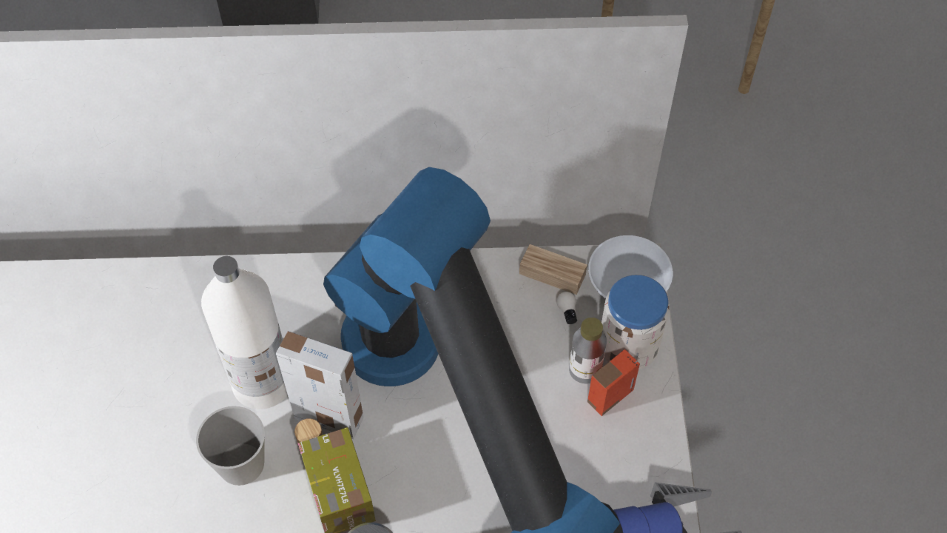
1. how far away is the bowl seen at (628, 262) from the camera in this shot
Estimated at 186 centimeters.
2. What distance is the box seen at (320, 383) from the camera at?
The camera is 159 centimeters from the box seen at (320, 383).
3. Guess how far the block seen at (553, 269) is from the lens.
About 183 centimeters.
4. At what distance from the camera does the spot at pixel (226, 96) appear?
The spot at pixel (226, 96) sits about 177 centimeters away.
